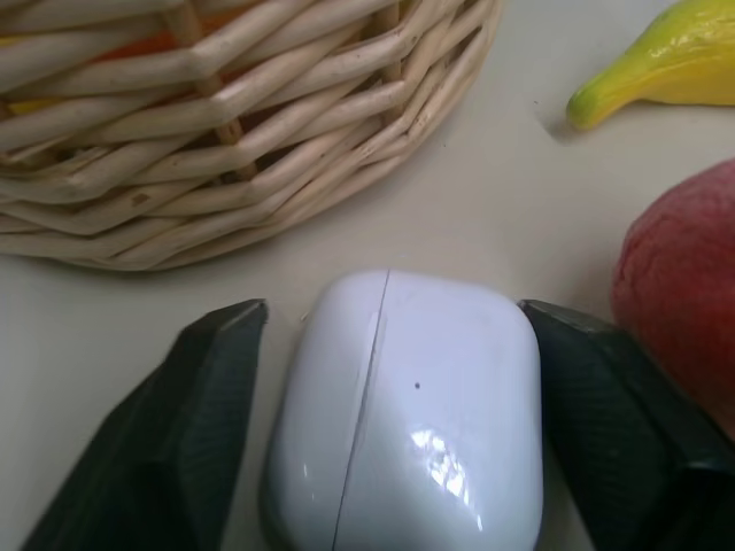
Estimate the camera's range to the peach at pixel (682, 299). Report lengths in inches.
Approximately 3.1 inches.
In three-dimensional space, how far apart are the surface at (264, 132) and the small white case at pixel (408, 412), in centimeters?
They're about 5.6 centimeters apart.
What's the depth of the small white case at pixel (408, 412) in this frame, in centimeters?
I'd estimate 7.3 centimeters.
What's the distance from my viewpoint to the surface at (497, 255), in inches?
Roughly 4.7 inches from the viewpoint.
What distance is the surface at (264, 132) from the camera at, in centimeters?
It's roughly 8.5 centimeters from the lens.
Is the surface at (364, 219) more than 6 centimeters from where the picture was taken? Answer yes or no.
yes
